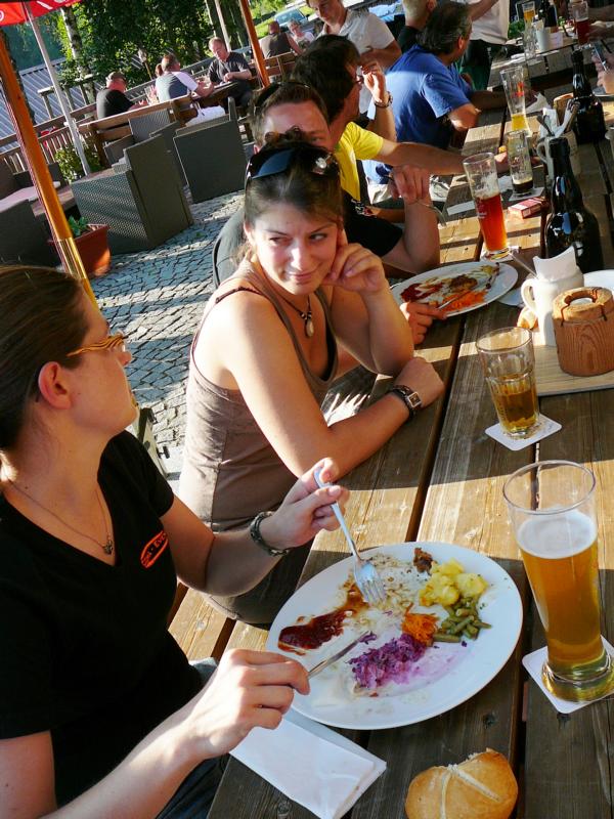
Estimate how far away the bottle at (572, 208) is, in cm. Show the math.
Opposite edges: (565, 137), (582, 273)
Real size ≈ 29.6 cm
Size in pixels = sqrt((582 - 565)^2 + (273 - 137)^2) = 137 px
Focal length ≈ 830 px
Distance from the camera = focal length * real size / size in pixels = 830 * 29.6 / 137 = 179.3 cm
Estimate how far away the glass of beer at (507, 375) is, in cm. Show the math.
Opposite edges: (503, 328), (519, 437)
Real size ≈ 17.0 cm
Size in pixels = sqrt((519 - 503)^2 + (437 - 328)^2) = 110 px
Distance from the camera = focal length * real size / size in pixels = 830 * 17.0 / 110 = 128.3 cm
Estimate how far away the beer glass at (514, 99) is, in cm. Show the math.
Opposite edges: (511, 65), (518, 131)
Real size ≈ 24.6 cm
Size in pixels = sqrt((518 - 511)^2 + (131 - 65)^2) = 66 px
Distance from the camera = focal length * real size / size in pixels = 830 * 24.6 / 66 = 309.4 cm
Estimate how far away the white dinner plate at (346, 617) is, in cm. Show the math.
Opposite edges: (267, 636), (520, 636)
Real size ≈ 30.1 cm
Size in pixels = 520 - 267 = 253 px
Distance from the camera = focal length * real size / size in pixels = 830 * 30.1 / 253 = 98.7 cm
